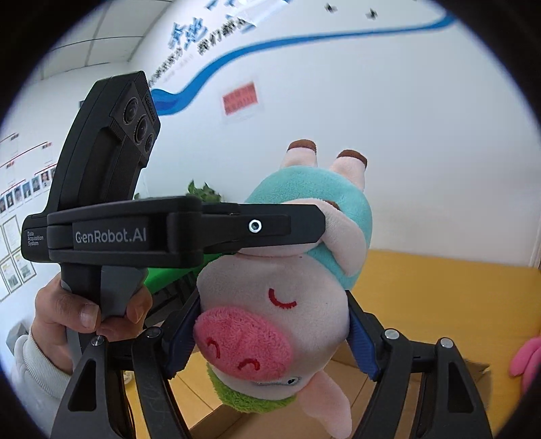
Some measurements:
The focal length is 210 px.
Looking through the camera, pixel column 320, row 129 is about 78.8 cm away.
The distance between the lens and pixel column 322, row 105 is 73.5 cm.
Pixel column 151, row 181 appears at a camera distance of 197.8 cm.
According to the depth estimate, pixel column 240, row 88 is 91.8 cm from the camera.
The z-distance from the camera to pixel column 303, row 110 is 79.4 cm.
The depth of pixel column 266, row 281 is 8.3 cm.
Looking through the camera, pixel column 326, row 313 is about 8.2 cm away.
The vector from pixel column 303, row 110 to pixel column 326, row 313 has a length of 92.4 cm.
